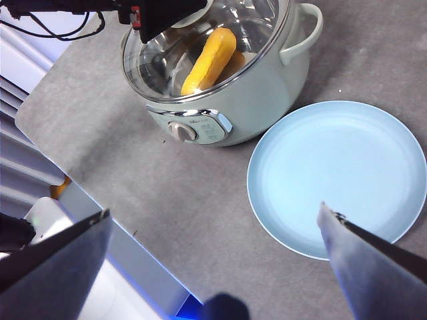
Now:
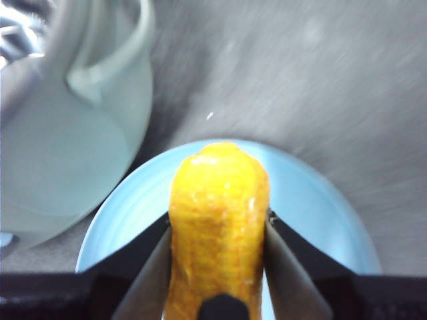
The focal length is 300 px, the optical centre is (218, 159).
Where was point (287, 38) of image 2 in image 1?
[403, 47]
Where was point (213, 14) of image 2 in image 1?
[354, 31]
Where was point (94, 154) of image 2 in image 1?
[276, 94]
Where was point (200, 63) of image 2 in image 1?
[339, 60]
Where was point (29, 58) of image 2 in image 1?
[268, 42]
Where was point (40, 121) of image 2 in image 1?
[264, 69]
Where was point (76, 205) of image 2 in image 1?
[260, 120]
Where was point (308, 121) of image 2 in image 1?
[407, 98]
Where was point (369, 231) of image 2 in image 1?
out of view
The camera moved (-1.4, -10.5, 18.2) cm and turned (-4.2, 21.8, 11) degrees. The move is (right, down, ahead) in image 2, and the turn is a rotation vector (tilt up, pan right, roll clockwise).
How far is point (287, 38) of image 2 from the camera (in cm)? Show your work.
Same point in image 1: (403, 47)
Lens distortion: small
Without the rotation = (403, 47) rotated by (4.2, -21.8, -11) degrees = (251, 17)
Disparity in x = 251 - 287 = -36 px
Pixels from centre = 251 - 218 = 33 px
Depth = (focal length * move right - pixels from centre * move ahead) / disparity = (300 * (-1.4) - 33 * 18.2) / (-36) = (-420 - 600.6) / (-36) = -1020.6 / (-36) = 28.4 cm
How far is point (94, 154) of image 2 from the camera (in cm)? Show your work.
Same point in image 1: (276, 94)
Lens distortion: small
Without the rotation = (276, 94) rotated by (4.2, -21.8, -11) degrees = (145, 71)
Disparity in y = 71 - 154 = -83 px
Pixels from centre = 71 - 159 = -88 px
Depth = (focal length * move down - pixels from centre * move ahead) / disparity = (300 * (-10.5) - (-88) * 18.2) / (-83) = (-3150 - (-1601.6)) / (-83) = -1548.4 / (-83) = 18.7 cm
